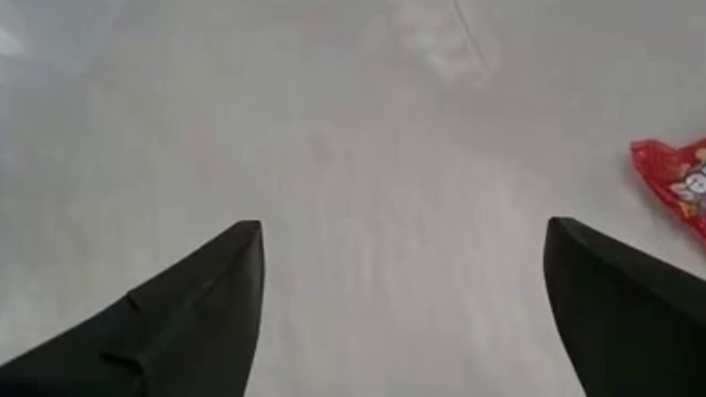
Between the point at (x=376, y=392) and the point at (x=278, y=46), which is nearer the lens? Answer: point at (x=376, y=392)
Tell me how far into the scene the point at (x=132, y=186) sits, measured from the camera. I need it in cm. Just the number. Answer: 37.2
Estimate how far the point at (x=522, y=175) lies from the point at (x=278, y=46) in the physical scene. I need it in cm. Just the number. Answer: 18.3
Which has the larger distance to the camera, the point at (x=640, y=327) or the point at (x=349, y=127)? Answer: point at (x=349, y=127)
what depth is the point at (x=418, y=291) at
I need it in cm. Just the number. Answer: 31.4
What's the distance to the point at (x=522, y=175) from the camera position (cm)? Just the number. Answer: 32.6
